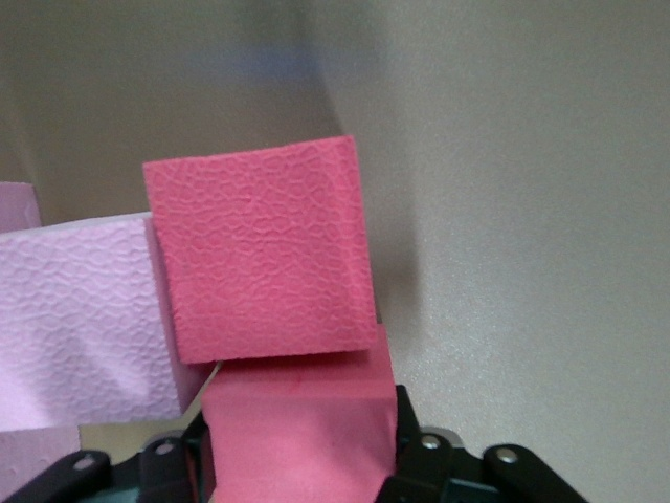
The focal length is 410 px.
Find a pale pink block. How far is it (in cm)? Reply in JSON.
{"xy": [304, 424], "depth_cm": 12.2}
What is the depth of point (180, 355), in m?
0.118
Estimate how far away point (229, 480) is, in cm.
12.7
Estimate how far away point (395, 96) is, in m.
0.162
